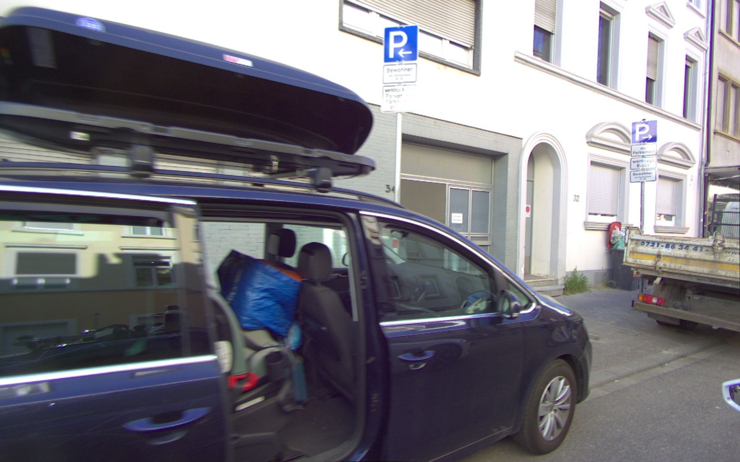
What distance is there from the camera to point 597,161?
1014 centimetres

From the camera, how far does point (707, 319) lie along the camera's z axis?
16.4 feet

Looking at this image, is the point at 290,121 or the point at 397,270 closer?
the point at 290,121

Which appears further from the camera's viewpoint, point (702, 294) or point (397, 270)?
point (702, 294)

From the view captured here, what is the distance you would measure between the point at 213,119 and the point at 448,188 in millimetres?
5929

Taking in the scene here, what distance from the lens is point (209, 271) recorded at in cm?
219

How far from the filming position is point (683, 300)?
528cm

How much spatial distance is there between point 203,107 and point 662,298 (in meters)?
6.86

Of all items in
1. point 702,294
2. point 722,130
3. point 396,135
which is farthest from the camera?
point 722,130

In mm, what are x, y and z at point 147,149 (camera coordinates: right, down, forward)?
(-964, -343, 1618)

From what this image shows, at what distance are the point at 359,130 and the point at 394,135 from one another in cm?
198

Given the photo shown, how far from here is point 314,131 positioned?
274cm

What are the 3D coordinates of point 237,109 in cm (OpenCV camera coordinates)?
(-85, -75, 237)

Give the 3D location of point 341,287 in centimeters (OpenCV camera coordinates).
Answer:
(-29, 48, 351)

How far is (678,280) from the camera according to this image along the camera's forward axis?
18.0 ft

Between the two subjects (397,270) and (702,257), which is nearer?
(397,270)

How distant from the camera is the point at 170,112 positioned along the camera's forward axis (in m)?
2.26

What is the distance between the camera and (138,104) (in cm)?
213

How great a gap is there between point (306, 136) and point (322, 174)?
862mm

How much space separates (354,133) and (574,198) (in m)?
8.53

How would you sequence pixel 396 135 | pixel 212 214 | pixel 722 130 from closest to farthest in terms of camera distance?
pixel 212 214
pixel 396 135
pixel 722 130

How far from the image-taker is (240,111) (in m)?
2.40

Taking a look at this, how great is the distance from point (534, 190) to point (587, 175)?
1.80 meters
